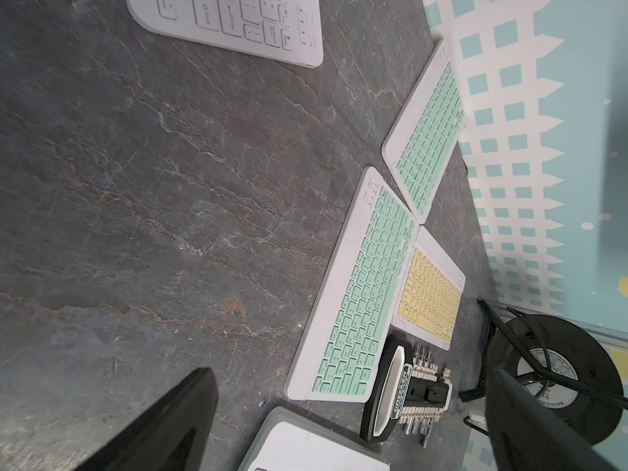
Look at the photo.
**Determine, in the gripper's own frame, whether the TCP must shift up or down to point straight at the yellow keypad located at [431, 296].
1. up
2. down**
2

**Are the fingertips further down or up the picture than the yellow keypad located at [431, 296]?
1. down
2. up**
1

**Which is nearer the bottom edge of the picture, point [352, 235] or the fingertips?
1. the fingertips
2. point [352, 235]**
1

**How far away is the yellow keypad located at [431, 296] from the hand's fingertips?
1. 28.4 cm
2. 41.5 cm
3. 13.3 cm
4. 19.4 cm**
2

